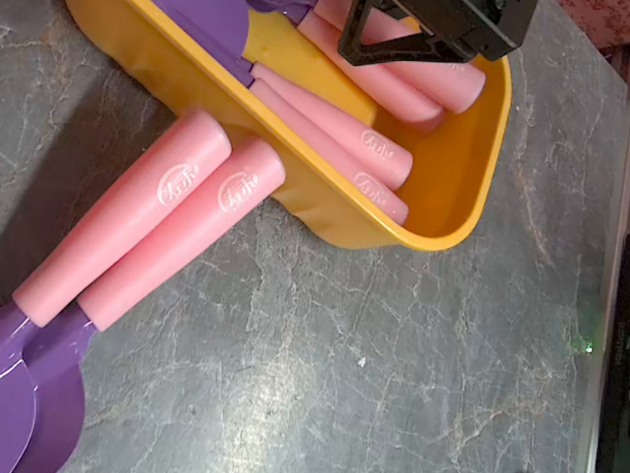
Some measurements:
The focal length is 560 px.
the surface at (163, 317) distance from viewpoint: 0.256 metres.
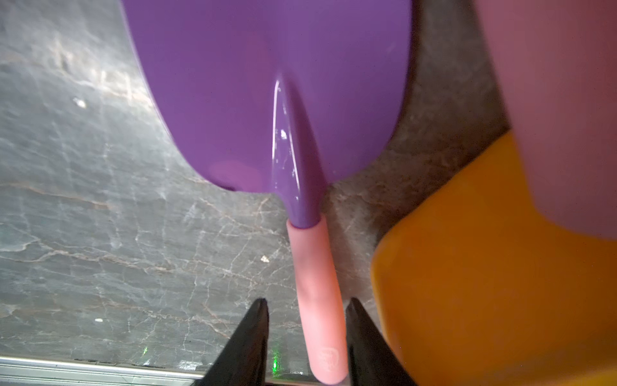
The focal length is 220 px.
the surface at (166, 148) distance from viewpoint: 0.079 metres.
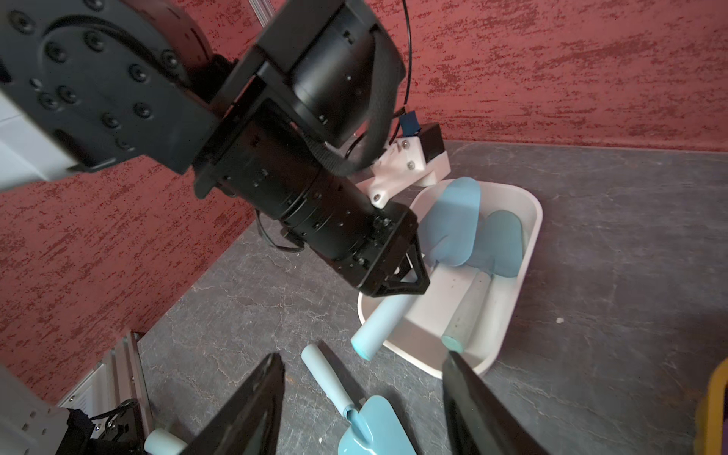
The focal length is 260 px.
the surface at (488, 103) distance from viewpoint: 0.487 metres.
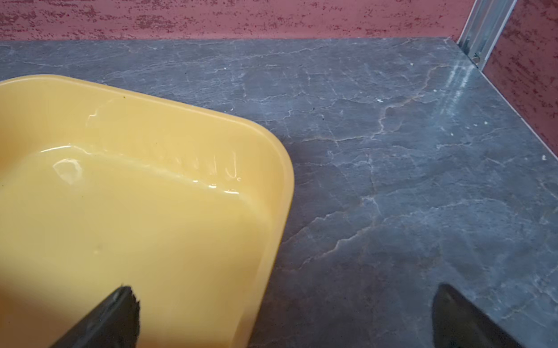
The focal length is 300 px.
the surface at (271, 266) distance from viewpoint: 0.139 metres.
